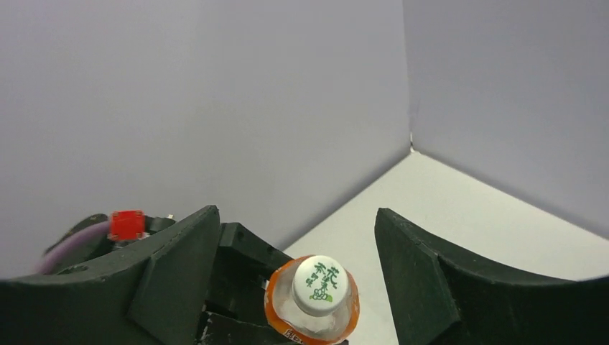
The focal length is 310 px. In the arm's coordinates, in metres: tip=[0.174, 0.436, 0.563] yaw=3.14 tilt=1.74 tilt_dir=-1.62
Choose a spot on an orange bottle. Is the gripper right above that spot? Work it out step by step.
Orange bottle: at (312, 298)
Where the gripper would land: (314, 258)
Error right in the image ~ -0.004 m
Error up in the image ~ -0.020 m
Image right, in the arm's axes = (cos(yaw), sin(yaw)) = (cos(3.14), sin(3.14)) = (-1.000, 0.002)
Image up, in the arm's axes = (-sin(yaw), cos(yaw)) = (-0.002, -1.000)
Move = error right * image right + error up * image up = -0.004 * (-1.000, 0.002) + (-0.020) * (-0.002, -1.000) = (0.004, 0.020) m
New position = tip + move = (0.174, 0.436) + (0.004, 0.020) = (0.178, 0.456) m
Distance to move = sqrt(0.004**2 + 0.020**2) = 0.02040 m
Lined up (within 0.02 m)? 0.02040 >= 0.02, so no
